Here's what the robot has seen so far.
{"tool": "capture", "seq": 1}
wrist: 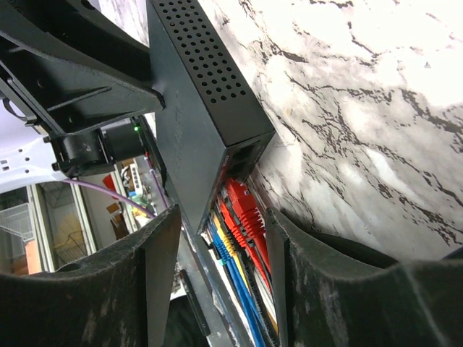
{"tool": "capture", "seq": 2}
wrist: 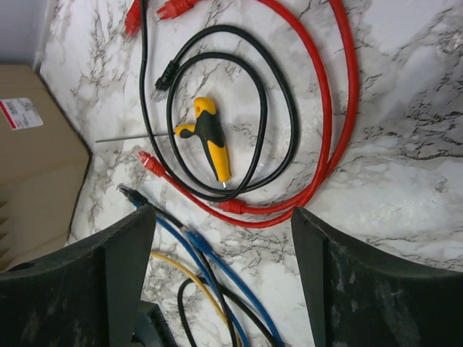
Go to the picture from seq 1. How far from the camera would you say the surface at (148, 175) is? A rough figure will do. 30 inches
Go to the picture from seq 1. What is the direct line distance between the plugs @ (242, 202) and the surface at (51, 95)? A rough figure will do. 6 inches
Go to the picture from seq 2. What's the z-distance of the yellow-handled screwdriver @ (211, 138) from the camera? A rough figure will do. 10 inches
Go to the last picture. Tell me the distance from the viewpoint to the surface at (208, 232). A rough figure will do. 13 inches
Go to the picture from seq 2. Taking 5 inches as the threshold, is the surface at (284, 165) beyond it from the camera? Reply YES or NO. YES
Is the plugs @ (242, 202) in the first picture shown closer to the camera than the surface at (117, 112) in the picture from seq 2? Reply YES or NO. YES
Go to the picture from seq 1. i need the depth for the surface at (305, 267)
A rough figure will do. 3 inches
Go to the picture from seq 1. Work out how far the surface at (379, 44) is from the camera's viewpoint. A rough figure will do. 3 inches
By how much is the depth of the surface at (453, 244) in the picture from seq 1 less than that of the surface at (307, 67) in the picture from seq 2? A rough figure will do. 5 inches
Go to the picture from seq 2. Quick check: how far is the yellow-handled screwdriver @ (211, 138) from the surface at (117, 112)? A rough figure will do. 7 inches
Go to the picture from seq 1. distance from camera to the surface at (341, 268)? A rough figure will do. 3 inches
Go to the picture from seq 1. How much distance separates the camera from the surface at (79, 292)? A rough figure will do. 2 inches
